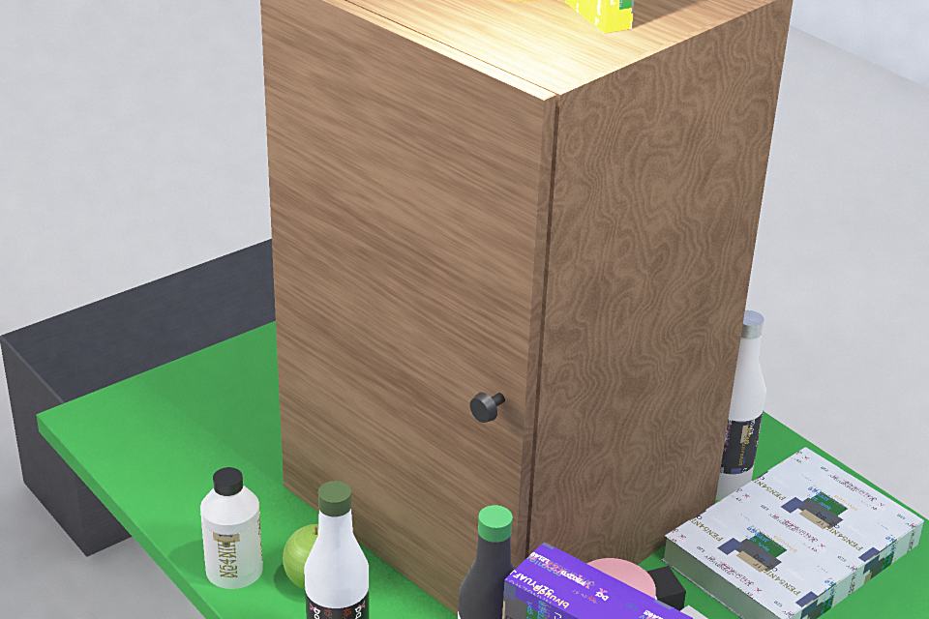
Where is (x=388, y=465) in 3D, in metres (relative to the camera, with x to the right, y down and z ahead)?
(-0.077, 0.159, 1.576)

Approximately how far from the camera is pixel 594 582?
1.347 metres

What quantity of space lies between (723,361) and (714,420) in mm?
78

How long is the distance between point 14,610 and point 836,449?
170.2 cm

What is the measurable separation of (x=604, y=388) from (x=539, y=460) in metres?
0.095

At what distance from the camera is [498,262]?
1325mm

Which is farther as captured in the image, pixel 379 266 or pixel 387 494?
pixel 387 494

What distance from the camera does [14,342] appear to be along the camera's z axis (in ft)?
9.545

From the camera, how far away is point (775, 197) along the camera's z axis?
4202 mm

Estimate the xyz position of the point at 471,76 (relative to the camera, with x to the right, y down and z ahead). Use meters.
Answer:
(0.006, -0.189, 1.259)

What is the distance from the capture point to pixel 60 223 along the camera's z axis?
156.80 inches

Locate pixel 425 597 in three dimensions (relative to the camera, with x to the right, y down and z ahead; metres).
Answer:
(-0.041, 0.300, 1.616)

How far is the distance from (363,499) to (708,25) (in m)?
0.625

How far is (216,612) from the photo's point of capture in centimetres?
159.0

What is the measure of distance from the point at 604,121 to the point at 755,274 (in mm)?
2675

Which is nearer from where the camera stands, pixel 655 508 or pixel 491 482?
pixel 491 482

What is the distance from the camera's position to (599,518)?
1.558 m

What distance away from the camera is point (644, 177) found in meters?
1.353

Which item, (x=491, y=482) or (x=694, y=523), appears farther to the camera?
(x=694, y=523)

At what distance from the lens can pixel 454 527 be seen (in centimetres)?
153.2

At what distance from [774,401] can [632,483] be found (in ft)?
6.330
